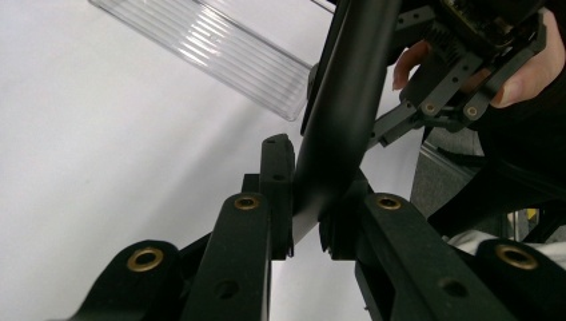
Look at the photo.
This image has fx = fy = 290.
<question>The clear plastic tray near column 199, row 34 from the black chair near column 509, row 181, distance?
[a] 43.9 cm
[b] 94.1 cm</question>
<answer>[a]</answer>
